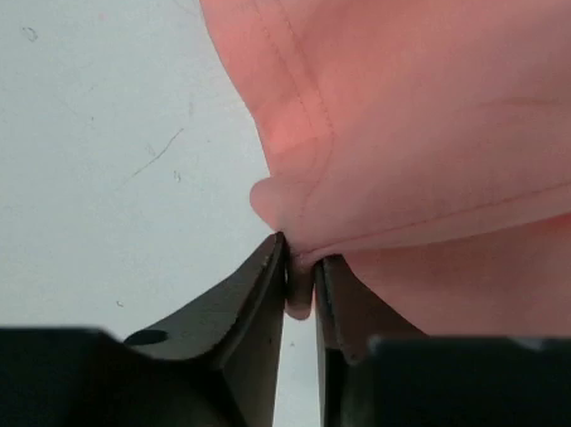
how far is the pink cloth near [475, 66] in front of gripper along the direction its pointing 1.6 inches
lateral offset of the pink cloth near [475, 66] from the gripper fingers? 2.0 inches right
